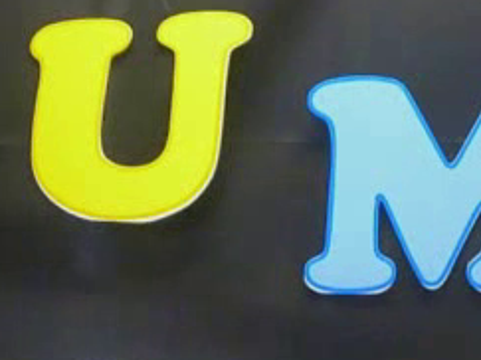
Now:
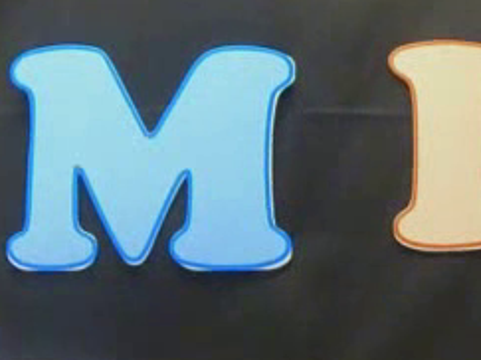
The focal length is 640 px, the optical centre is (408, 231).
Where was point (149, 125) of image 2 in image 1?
[449, 156]
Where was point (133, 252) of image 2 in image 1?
[432, 276]
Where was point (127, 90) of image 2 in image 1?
[426, 121]
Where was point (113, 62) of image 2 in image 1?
[411, 93]
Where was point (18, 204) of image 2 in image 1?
[318, 229]
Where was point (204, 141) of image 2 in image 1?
out of view
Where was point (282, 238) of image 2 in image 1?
out of view
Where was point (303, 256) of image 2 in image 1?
out of view
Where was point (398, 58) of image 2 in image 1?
out of view
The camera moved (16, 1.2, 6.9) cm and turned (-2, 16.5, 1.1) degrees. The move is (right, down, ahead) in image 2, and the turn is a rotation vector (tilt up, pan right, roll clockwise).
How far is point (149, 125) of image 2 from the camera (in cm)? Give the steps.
In image 1: (449, 156)
Lens distortion: too large to triangulate
Estimated depth ≈ 87.7 cm
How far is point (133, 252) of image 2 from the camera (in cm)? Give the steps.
In image 1: (432, 276)
Lens distortion: too large to triangulate
Estimated depth ≈ 87.1 cm
